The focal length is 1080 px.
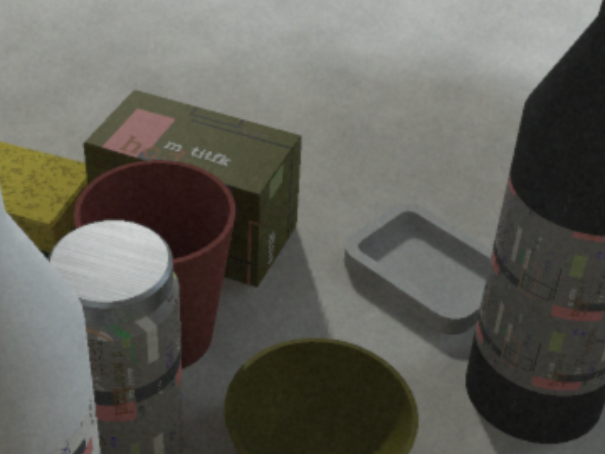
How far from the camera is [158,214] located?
2.056 feet

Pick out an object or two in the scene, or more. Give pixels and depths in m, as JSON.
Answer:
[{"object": "jar", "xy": [130, 347], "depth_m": 0.482}, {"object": "bowl", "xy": [321, 419], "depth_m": 0.597}]

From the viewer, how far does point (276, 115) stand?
814 millimetres

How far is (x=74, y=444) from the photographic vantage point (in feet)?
1.327

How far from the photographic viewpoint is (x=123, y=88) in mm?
833

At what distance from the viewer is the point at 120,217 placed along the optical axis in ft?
2.025

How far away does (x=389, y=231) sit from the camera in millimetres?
715

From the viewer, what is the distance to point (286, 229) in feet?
2.294
